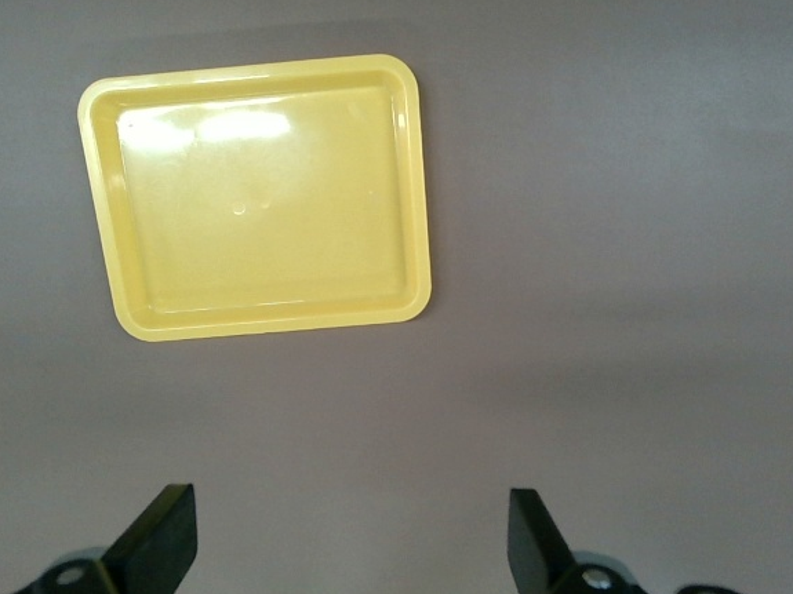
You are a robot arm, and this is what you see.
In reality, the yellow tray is 33.3 cm wide.
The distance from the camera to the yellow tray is 56.0 cm.
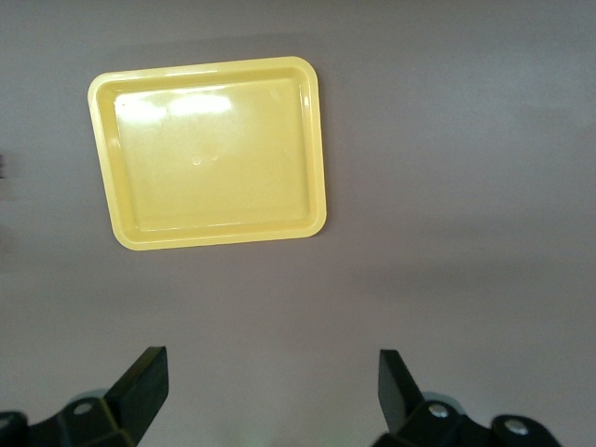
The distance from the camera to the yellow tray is 56.0 cm.
